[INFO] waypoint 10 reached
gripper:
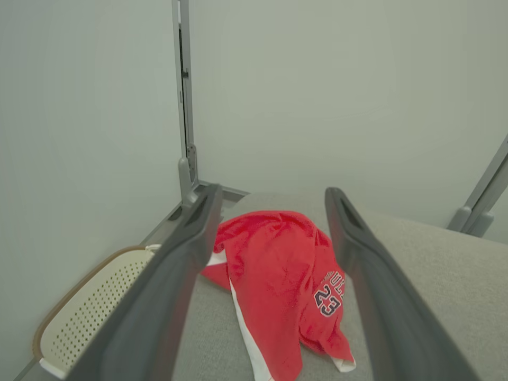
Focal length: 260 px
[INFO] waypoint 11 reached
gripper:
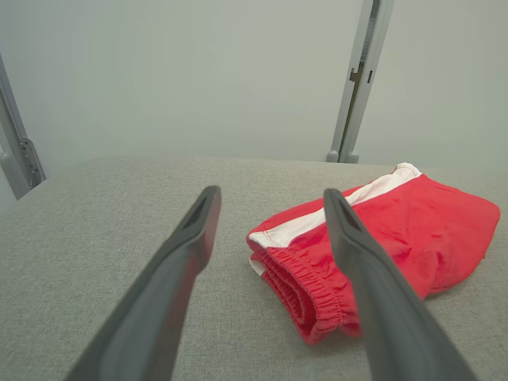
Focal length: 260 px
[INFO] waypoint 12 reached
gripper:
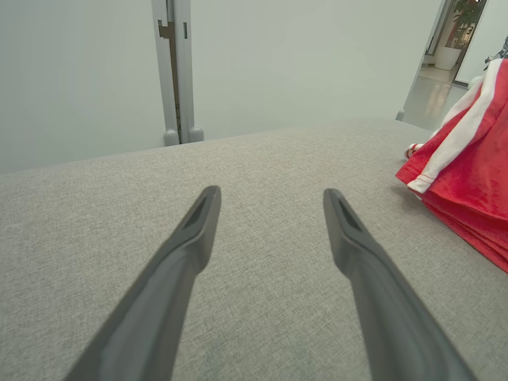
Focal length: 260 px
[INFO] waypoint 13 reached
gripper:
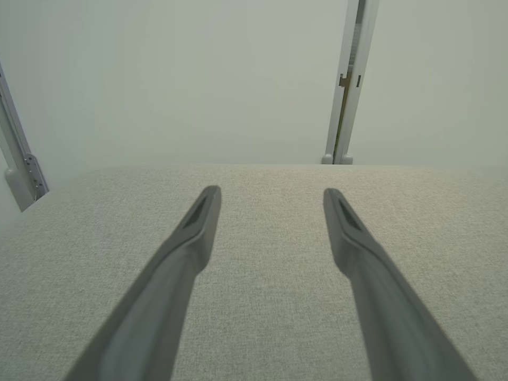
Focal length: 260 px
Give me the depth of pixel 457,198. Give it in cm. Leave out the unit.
39.0
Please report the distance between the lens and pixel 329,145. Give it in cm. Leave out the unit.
87.1
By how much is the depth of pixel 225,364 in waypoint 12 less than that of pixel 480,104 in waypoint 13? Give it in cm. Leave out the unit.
66.3
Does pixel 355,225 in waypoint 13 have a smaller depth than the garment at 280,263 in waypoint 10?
yes
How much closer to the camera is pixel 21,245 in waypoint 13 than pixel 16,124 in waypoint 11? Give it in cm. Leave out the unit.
46.6
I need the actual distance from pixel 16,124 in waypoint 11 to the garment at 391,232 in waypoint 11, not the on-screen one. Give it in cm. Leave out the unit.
103.1
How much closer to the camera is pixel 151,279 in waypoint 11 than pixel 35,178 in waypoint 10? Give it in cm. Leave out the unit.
35.0
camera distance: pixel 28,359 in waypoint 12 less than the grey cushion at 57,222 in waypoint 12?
yes
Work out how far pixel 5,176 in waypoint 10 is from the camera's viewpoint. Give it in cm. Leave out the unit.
37.1
